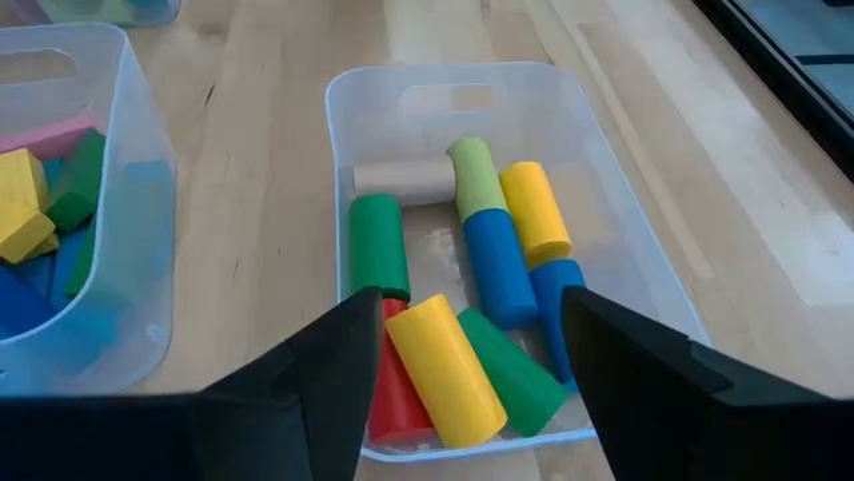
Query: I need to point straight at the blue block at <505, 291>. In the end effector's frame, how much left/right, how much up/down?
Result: The sideways and vertical offset from the gripper's axis to the blue block at <505, 291> is 1.1 in to the right and 1.8 in down.
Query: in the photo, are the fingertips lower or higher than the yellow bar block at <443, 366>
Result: In the photo, the fingertips appear higher than the yellow bar block at <443, 366>.
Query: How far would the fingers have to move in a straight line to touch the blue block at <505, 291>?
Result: About 4.6 in.
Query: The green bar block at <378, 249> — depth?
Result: 9.0 in from the camera.
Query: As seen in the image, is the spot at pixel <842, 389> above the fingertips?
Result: No.
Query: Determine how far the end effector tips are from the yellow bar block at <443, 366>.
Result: 3.0 in.
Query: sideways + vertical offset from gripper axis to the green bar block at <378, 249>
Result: Shift 1.5 in to the left and 1.1 in down.
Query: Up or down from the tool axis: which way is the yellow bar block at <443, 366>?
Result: Move the gripper down.
